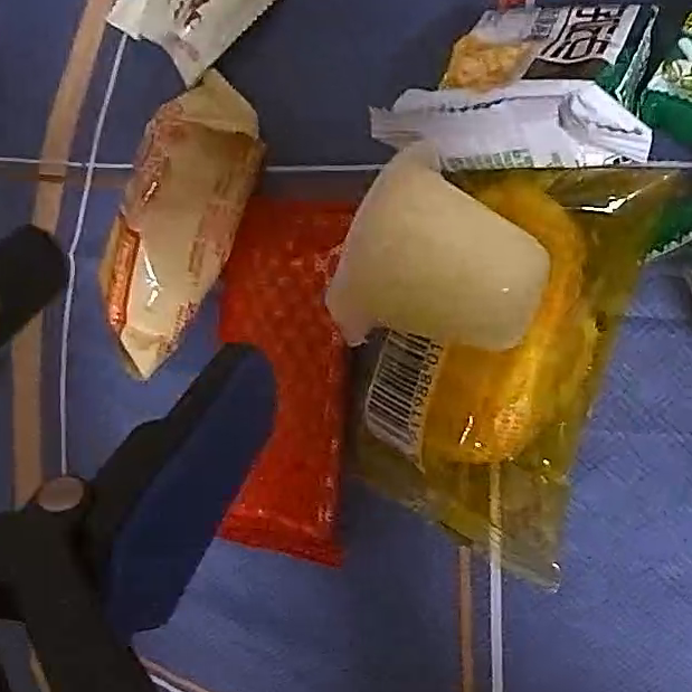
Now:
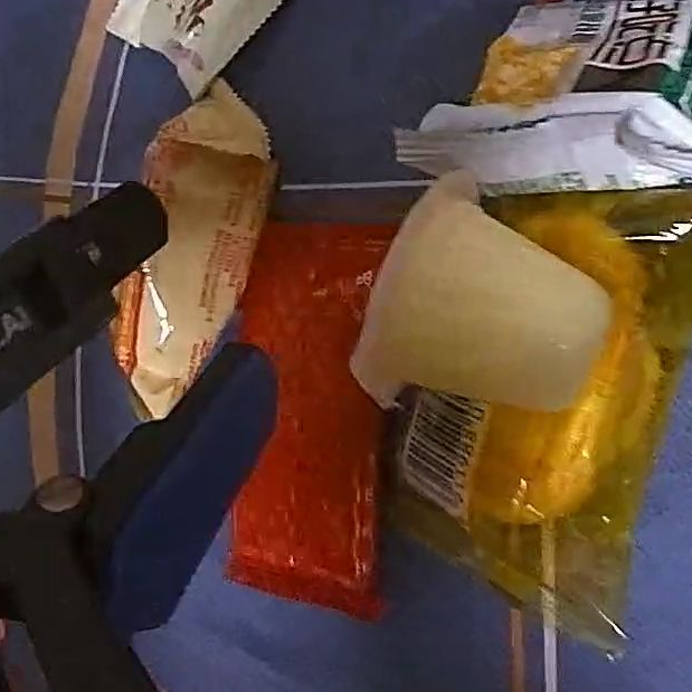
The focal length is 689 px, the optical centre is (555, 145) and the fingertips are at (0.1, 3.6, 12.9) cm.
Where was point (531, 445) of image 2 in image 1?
[479, 382]
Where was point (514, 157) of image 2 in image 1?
[472, 135]
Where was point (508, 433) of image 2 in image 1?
[459, 369]
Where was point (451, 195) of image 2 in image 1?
[415, 164]
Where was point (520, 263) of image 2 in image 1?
[474, 225]
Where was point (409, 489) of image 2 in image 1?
[370, 436]
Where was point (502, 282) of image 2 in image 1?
[458, 241]
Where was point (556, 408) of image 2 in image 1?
[501, 348]
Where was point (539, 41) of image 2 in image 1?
[499, 40]
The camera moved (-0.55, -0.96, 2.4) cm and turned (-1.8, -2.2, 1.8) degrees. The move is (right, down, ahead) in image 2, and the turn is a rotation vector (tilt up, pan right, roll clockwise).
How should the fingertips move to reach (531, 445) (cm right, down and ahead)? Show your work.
Match in image 1: (479, 382)
Lens distortion: too large to triangulate
Depth by eye ~ 13.6 cm
Right of the camera ~ -0.5 cm
Down from the camera ~ 6.4 cm
Offset = (right, down, depth) - fingertips = (-0.5, 6.4, 13.6) - (0.1, 3.6, 12.9) = (-0.6, 2.8, 0.7) cm
Between the fingers? no
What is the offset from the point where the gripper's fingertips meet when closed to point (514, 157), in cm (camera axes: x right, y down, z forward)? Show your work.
Match in image 1: (472, 135)
Lens distortion: small
Corrected for the turn = (472, 135) rotated by (1.8, 2.2, -1.8) degrees = (498, 116)
Shift in y = 116 - 157 = -41 px
Pixels from centre = 116 - 145 = -29 px
Depth = (focal length * move down - pixels from centre * move ahead) / shift = (689 * (-0.96) - (-29) * 2.4) / (-41) = (-661.44 - (-69.6)) / (-41) = -591.84 / (-41) = 14.4 cm
Right of the camera = (x - centre x) * depth / focal length = (514 - 555) * 14.4 / 689 = -0.9 cm
Down from the camera = (y - centre y) * depth / focal length = (157 - 145) * 14.4 / 689 = 0.3 cm
Offset = (right, down, depth) - fingertips = (-0.9, 0.3, 14.4) - (0.1, 3.6, 12.9) = (-1.0, -3.3, 1.5) cm
Between the fingers? no
